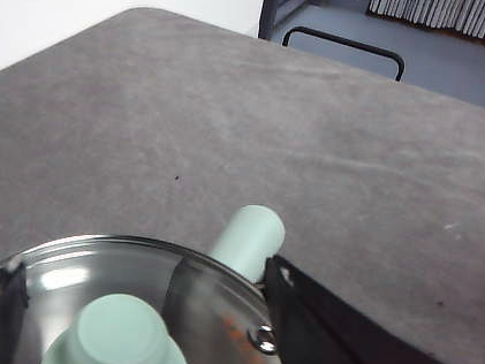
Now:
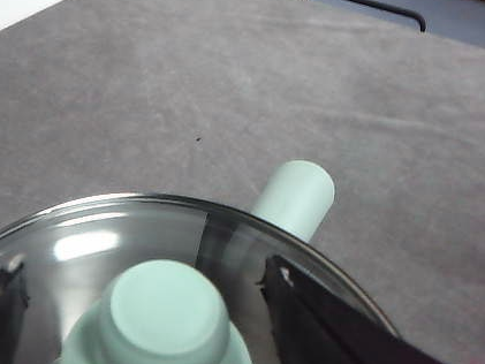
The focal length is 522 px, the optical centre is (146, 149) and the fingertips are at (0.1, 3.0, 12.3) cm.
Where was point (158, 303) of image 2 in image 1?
[114, 328]
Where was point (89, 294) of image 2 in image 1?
[66, 321]
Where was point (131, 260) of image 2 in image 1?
[98, 293]
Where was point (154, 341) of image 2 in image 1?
[110, 356]
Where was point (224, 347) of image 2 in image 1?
[163, 361]
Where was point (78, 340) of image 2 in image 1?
[54, 356]
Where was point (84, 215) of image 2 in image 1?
[65, 253]
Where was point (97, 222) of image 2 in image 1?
[76, 259]
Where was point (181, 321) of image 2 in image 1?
[130, 341]
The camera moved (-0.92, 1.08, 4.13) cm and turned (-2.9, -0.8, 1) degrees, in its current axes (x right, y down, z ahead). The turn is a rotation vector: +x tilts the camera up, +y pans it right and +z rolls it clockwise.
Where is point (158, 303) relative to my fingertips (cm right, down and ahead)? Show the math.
Match in image 1: (114, 328)
Lens distortion: small
With the camera's turn undone = (114, 328) rotated by (2.9, 0.8, -1) degrees = (125, 299)
Shift in x = 125 - 158 = -33 px
Pixels from centre = 125 - 146 = -21 px
Depth = (focal length * move right - pixels from centre * move ahead) / shift = (522 * (-0.92) - (-21) * 4.13) / (-33) = (-480.24 - (-86.73)) / (-33) = -393.51 / (-33) = 11.9 cm
Right of the camera = (x - centre x) * depth / focal length = (158 - 146) * 11.9 / 522 = 0.3 cm
Down from the camera = (y - centre y) * depth / focal length = (303 - 149) * 11.9 / 522 = 3.5 cm
Offset = (right, down, depth) - fingertips = (0.3, 3.5, 11.9) - (0.1, 3.0, 12.3) = (0.2, 0.5, -0.4) cm
Is that point where the fingertips would close? yes
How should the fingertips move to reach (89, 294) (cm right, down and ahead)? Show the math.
Match in image 1: (66, 321)
Lens distortion: small, but there's too little parallax to triangulate reliably
Depth ≈ 20.8 cm
Right of the camera = (x - centre x) * depth / focal length = (89 - 146) * 20.8 / 522 = -2.3 cm
Down from the camera = (y - centre y) * depth / focal length = (294 - 149) * 20.8 / 522 = 5.8 cm
Offset = (right, down, depth) - fingertips = (-2.3, 5.8, 20.8) - (0.1, 3.0, 12.3) = (-2.4, 2.8, 8.5) cm
Is that point where the fingertips would close? no
